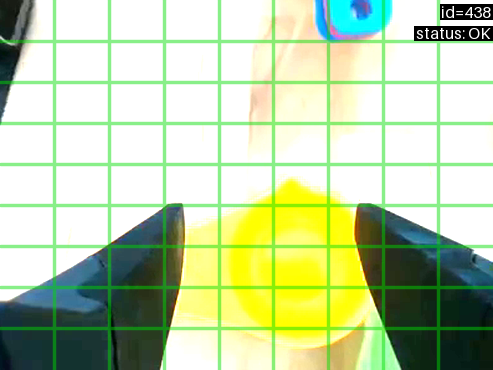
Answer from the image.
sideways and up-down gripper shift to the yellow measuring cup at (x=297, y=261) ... 0.7 inches right / 2.6 inches down.
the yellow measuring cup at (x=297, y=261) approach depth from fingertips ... 2.8 inches.
